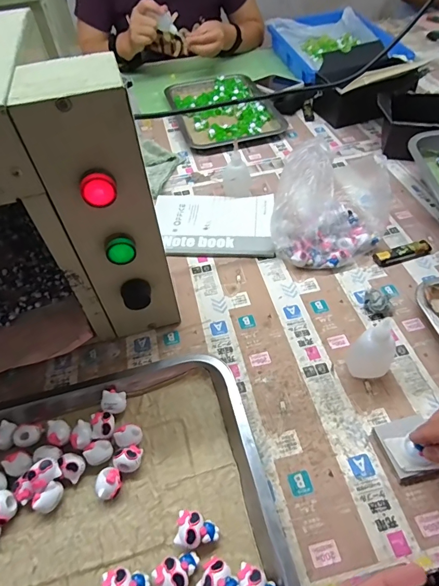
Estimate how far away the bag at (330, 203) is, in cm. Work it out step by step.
Edges: (318, 137), (318, 269)
Real size ≈ 19.2 cm
Size in the image = 269 - 137 = 132 px
Focal length ≈ 370 px
Distance from the camera = focal length * real size / size in the image = 370 * 19.2 / 132 = 53.8 cm
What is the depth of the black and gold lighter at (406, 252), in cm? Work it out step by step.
Edges: (374, 262), (430, 245)
Real size ≈ 8.2 cm
Size in the image = sqrt((430 - 374)^2 + (262 - 245)^2) = 59 px
Distance from the camera = focal length * real size / size in the image = 370 * 8.2 / 59 = 51.4 cm
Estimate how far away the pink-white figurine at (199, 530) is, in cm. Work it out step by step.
Edges: (174, 537), (219, 537)
Real size ≈ 3.7 cm
Size in the image = 219 - 174 = 45 px
Distance from the camera = focal length * real size / size in the image = 370 * 3.7 / 45 = 30.4 cm
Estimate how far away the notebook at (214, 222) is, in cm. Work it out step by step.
Edges: (158, 225), (270, 224)
Real size ≈ 17.8 cm
Size in the image = sqrt((270 - 158)^2 + (225 - 224)^2) = 112 px
Distance from the camera = focal length * real size / size in the image = 370 * 17.8 / 112 = 58.8 cm
